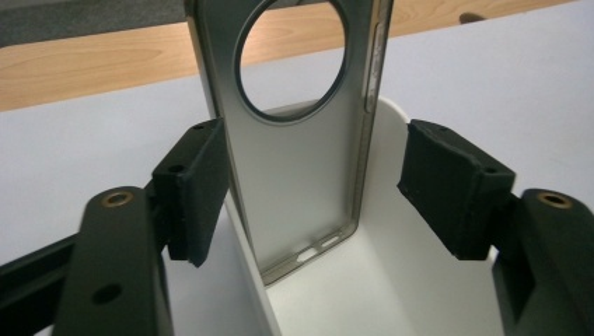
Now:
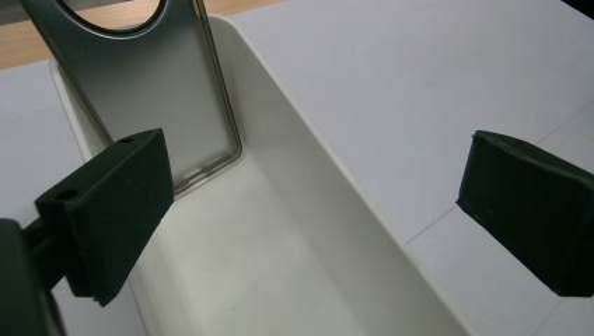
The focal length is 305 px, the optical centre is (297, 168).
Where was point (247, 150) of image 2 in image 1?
[361, 225]
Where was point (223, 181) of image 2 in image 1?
[332, 258]
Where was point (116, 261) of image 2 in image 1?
on the gripper
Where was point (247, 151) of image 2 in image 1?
[361, 227]
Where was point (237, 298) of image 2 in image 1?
out of view
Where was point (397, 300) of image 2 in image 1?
out of view
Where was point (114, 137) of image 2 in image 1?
[245, 223]
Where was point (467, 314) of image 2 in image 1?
out of view
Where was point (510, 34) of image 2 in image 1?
out of view
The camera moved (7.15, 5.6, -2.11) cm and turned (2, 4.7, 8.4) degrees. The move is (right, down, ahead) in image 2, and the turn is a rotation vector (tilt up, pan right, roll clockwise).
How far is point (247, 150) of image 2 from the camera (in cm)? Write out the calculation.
Match in image 1: (361, 225)
Lens distortion: small
Without the rotation = (361, 225) rotated by (-2, -4.7, -8.4) degrees = (344, 227)
Disparity in x = 344 − 247 = 97 px
Pixels from centre = 344 − 297 = 47 px
Depth = (focal length × move right − pixels from centre × move ahead) / disparity = (305 × 7.15 − 47 × (-2.11)) / 97 = (2180.75 − (-99.17)) / 97 = 2279.92 / 97 = 23.5 cm
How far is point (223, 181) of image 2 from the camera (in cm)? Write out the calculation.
Match in image 1: (332, 258)
Lens distortion: small
Without the rotation = (332, 258) rotated by (-2, -4.7, -8.4) degrees = (321, 265)
Disparity in x = 321 − 223 = 98 px
Pixels from centre = 321 − 297 = 24 px
Depth = (focal length × move right − pixels from centre × move ahead) / disparity = (305 × 7.15 − 24 × (-2.11)) / 98 = (2180.75 − (-50.64)) / 98 = 2231.39 / 98 = 22.8 cm
